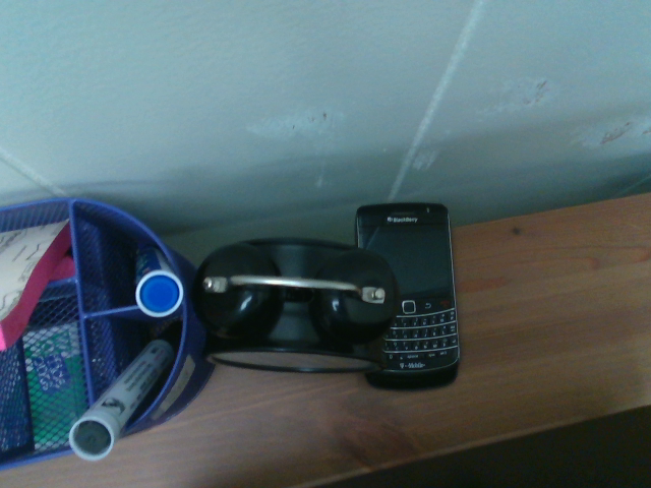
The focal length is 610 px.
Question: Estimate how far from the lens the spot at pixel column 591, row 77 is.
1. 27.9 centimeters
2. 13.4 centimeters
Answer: 1.

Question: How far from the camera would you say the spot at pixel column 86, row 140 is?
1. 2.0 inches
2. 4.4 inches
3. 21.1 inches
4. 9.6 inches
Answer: 4.

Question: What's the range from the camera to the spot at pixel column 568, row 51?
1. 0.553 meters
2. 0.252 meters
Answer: 2.

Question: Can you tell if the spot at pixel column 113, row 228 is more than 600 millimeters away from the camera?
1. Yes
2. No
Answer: 2.

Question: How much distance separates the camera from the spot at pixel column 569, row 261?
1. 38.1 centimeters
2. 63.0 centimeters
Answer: 1.

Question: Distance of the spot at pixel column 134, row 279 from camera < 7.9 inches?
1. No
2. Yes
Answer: 1.

